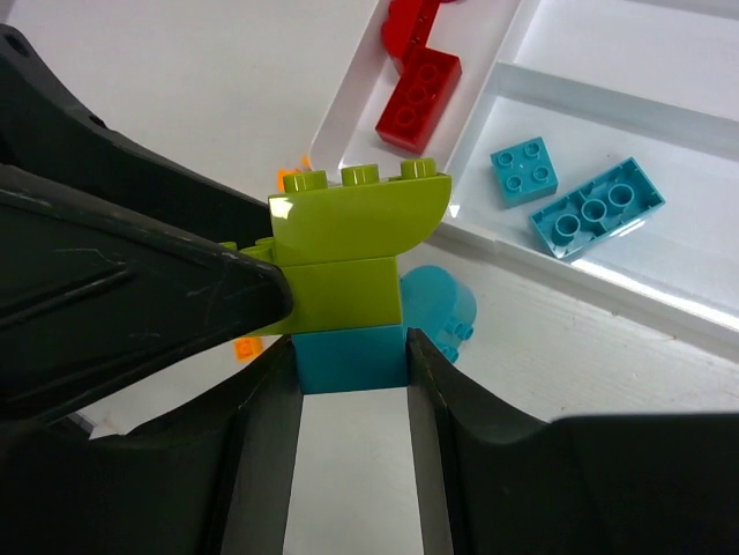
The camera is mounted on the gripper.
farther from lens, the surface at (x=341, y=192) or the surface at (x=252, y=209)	The surface at (x=252, y=209).
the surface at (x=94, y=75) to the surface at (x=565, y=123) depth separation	14.6cm.
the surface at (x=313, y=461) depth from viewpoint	31.1cm.
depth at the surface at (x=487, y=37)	31.0cm.
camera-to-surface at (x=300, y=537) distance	30.6cm.
